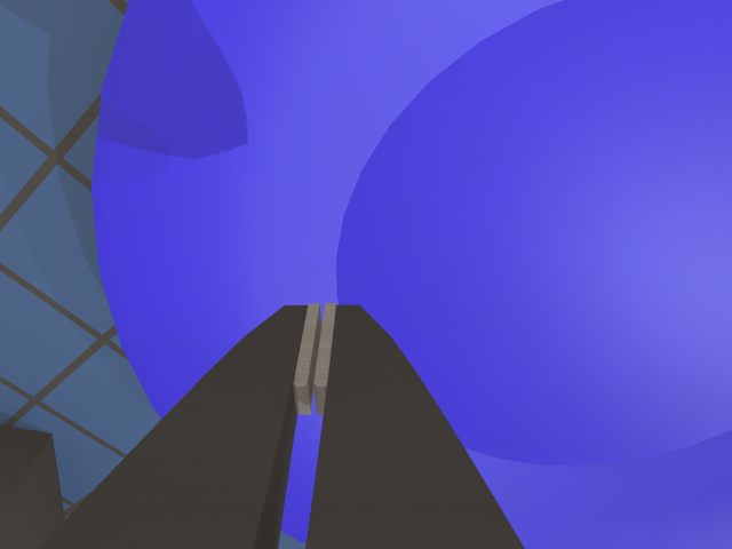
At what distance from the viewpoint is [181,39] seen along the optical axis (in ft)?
0.336

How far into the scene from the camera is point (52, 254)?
0.506 feet

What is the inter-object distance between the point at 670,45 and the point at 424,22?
52 millimetres

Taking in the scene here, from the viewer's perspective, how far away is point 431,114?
4.89 inches

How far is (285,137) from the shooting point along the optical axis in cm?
12.2

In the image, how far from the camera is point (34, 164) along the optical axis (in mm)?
140

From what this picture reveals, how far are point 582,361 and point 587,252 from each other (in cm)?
3.8

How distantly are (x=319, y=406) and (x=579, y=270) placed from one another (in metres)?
0.092

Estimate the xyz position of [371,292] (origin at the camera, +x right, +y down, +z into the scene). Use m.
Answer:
(0.001, 0.005, 0.152)

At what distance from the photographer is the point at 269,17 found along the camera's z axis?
104 mm

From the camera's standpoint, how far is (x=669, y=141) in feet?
0.410

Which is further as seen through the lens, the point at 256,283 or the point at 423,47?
the point at 256,283

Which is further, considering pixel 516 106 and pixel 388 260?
pixel 388 260

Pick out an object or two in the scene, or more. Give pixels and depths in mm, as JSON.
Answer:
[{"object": "plate", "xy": [451, 228], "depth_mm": 140}]

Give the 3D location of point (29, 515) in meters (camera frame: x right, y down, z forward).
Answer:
(-0.119, 0.085, 0.191)

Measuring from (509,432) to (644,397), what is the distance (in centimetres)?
4.3

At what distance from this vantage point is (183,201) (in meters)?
0.124

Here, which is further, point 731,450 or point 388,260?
point 731,450
